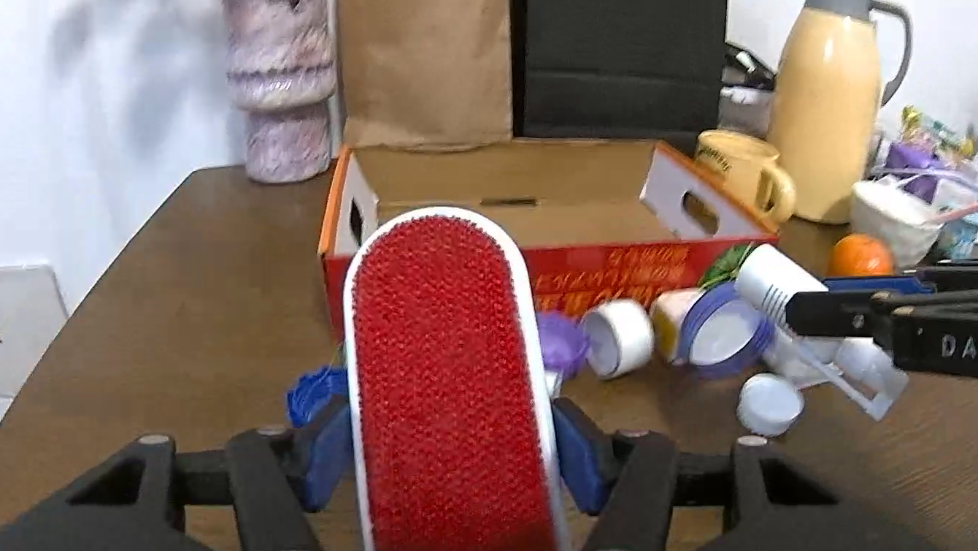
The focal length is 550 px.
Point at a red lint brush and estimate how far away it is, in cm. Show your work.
Pixel: (452, 385)
Edges: (348, 396), (544, 378)
Span in pixels = sqrt((544 - 348)^2 + (396 - 378)^2) = 197 px
Actual span: about 4.6 cm
Depth = focal length * actual span / span in pixels = 550 * 4.6 / 197 = 12.8 cm
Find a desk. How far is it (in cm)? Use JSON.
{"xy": [182, 297], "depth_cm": 41.0}
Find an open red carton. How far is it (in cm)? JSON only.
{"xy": [532, 194], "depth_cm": 57.3}
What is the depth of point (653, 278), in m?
0.364
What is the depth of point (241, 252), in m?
0.477
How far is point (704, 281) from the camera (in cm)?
37.0
